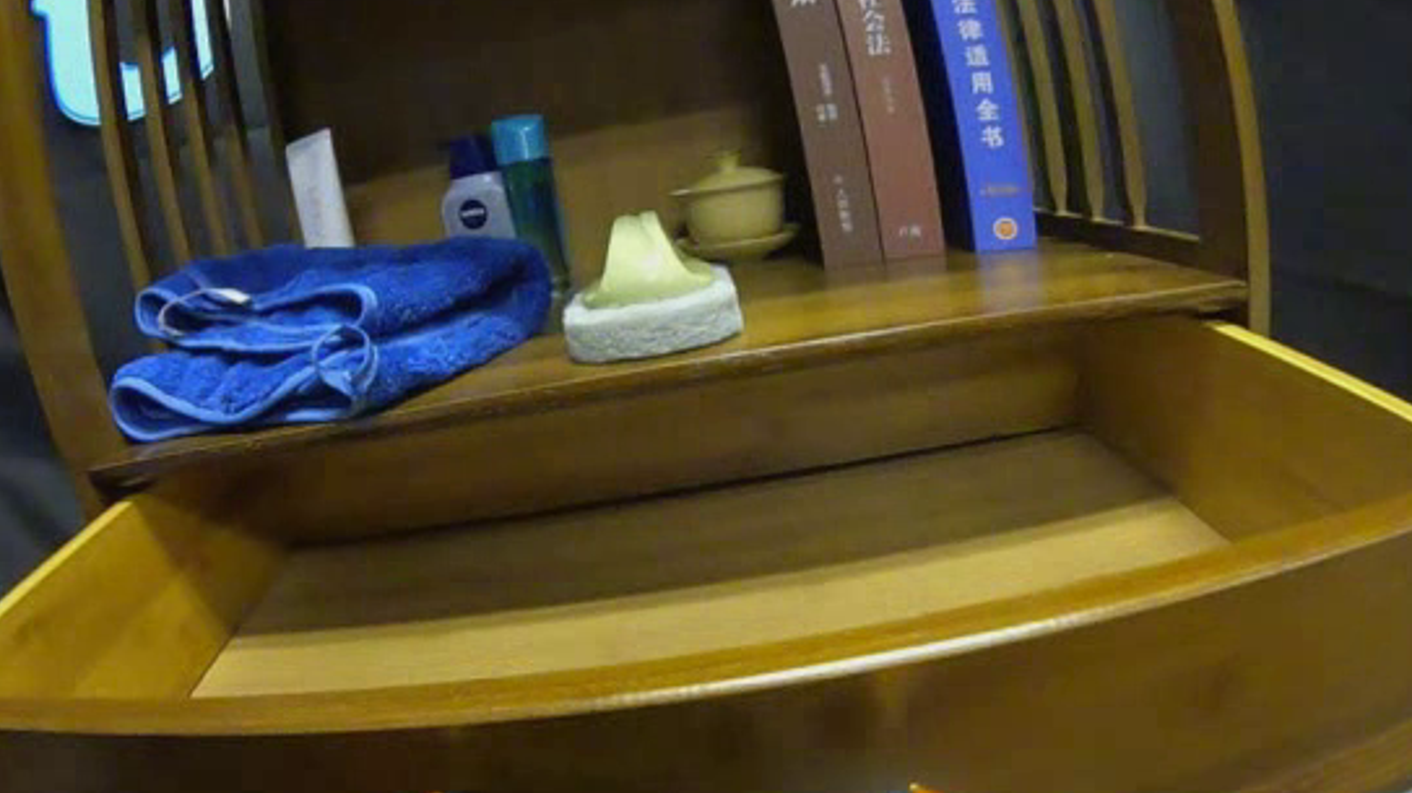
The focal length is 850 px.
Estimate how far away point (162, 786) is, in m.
0.142
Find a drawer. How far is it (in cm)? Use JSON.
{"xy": [1161, 596], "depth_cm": 12.8}
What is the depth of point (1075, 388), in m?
0.448
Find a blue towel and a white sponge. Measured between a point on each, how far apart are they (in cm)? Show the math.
Blue towel: at (315, 328), depth ≈ 34.4 cm
White sponge: at (674, 323), depth ≈ 32.5 cm
Offset across the image ≈ 15.7 cm
Depth offset = 34.4 − 32.5 = 1.9 cm
Straight-line distance = √(offset across the image² + depth offset²) = √(15.7² + 1.9²) = 15.8 cm
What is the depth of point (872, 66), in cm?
43.3
